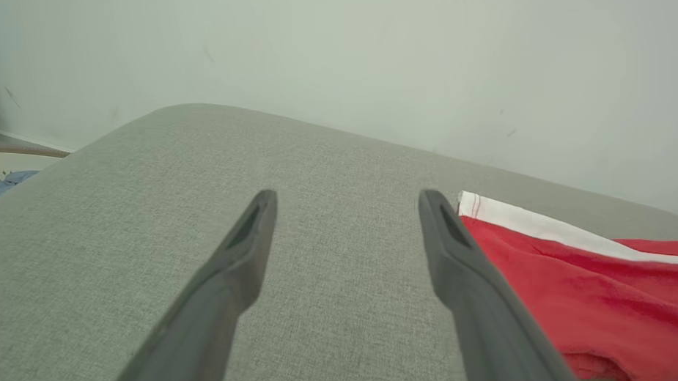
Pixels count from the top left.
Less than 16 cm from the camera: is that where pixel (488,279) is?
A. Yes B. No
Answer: A
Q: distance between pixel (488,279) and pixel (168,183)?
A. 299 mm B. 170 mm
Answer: A
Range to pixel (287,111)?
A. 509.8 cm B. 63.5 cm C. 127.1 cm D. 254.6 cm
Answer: B
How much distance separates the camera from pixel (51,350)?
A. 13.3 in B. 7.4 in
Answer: B
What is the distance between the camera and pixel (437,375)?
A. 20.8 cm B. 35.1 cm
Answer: A
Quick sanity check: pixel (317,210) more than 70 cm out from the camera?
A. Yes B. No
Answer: B
